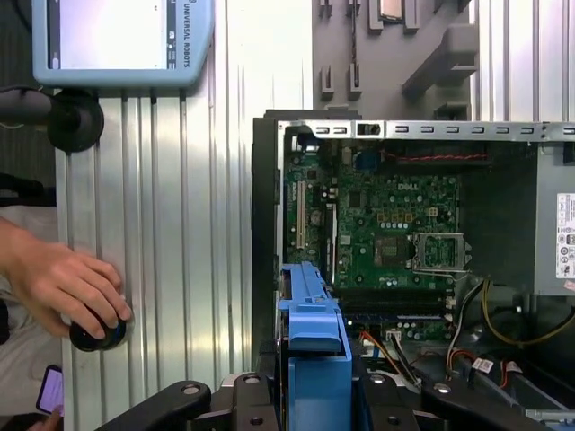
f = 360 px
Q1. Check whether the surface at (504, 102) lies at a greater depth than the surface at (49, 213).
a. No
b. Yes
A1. a. No

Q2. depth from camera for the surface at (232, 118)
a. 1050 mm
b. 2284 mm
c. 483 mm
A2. c. 483 mm

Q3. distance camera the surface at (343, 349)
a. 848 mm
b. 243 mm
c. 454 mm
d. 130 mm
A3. d. 130 mm

